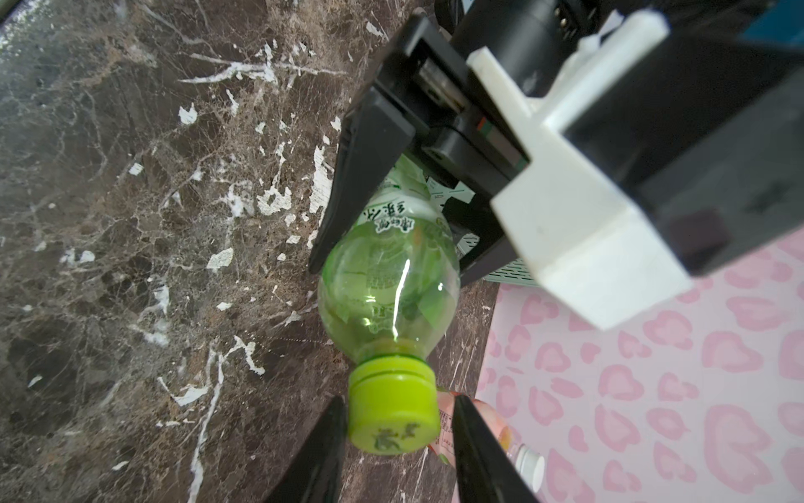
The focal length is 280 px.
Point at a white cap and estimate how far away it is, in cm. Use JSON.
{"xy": [529, 463], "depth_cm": 25.7}
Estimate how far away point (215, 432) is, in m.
0.253
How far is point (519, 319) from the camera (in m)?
0.643
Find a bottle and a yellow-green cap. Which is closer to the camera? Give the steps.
Bottle: pixel (389, 283), depth: about 10.5 cm
Yellow-green cap: pixel (395, 425), depth: about 8.2 cm
Comparison: 8.2 < 10.5
Closer: yellow-green cap
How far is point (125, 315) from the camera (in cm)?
20.7
